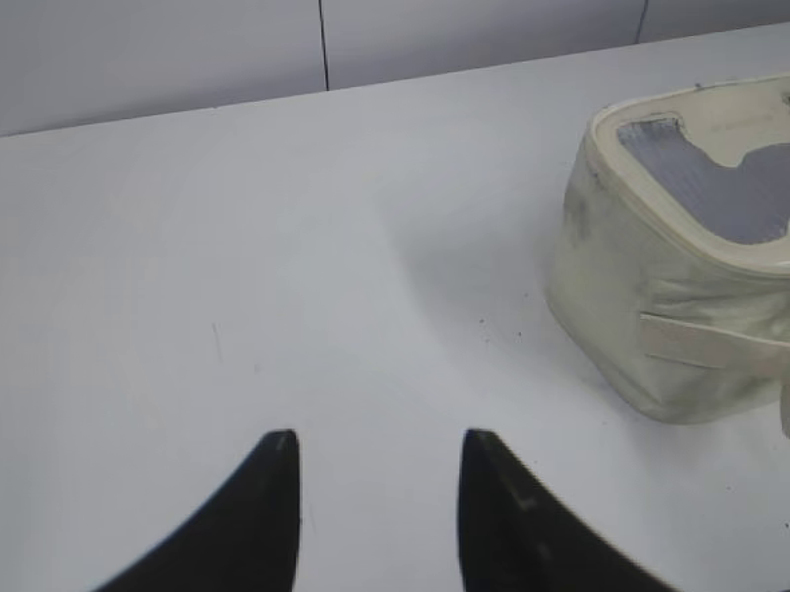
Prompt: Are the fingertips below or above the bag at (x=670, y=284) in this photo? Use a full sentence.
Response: The fingertips appear below the bag at (x=670, y=284) in the photo.

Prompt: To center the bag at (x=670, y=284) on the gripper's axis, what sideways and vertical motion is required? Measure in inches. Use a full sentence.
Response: Aligning the claw with the bag at (x=670, y=284) in the gripper's frame takes 6.1 inches to the right and 1.6 inches down.

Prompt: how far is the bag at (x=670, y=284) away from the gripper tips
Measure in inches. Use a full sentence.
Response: The gap from the gripper tips to the bag at (x=670, y=284) is around 10.9 inches.

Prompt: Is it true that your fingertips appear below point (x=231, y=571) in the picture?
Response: No.

